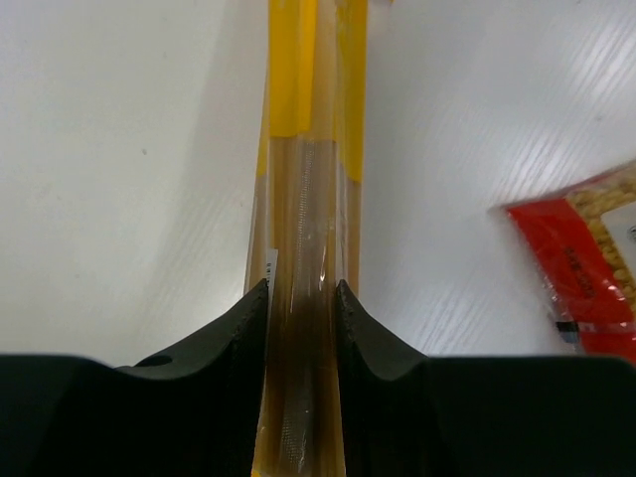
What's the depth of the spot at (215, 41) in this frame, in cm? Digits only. 23.6
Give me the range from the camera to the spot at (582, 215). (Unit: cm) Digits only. 22.3
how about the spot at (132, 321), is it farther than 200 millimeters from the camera yes
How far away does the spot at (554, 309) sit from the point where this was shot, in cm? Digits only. 24.6
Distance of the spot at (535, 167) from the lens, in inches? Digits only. 9.6
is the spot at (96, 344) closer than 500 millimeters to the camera yes
